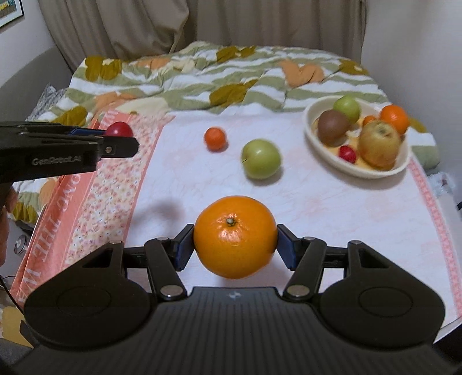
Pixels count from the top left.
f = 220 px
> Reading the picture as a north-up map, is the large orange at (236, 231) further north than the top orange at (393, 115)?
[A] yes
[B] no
B
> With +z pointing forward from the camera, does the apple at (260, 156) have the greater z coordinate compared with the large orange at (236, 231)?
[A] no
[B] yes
B
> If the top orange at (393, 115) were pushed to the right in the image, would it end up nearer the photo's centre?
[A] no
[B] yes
A
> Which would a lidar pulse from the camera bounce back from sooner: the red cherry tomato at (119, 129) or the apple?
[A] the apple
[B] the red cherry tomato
B
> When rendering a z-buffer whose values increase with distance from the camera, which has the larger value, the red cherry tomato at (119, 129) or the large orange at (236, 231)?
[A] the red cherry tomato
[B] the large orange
A
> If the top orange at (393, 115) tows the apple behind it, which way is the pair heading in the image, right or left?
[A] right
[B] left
A
